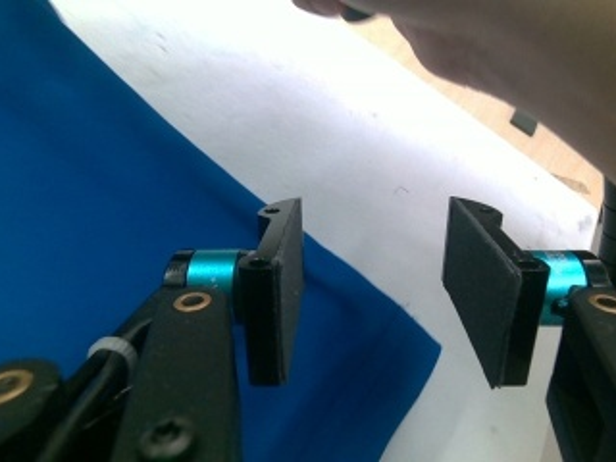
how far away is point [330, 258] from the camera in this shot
It's 16.5 cm away.

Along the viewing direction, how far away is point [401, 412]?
It's 13.8 cm away.

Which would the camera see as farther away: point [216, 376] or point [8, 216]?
I think point [8, 216].

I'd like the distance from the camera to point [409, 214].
Somewhere near 19.7 cm.

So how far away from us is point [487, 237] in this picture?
It's 8.9 cm away.

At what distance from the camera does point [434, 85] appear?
Its depth is about 27.9 cm.

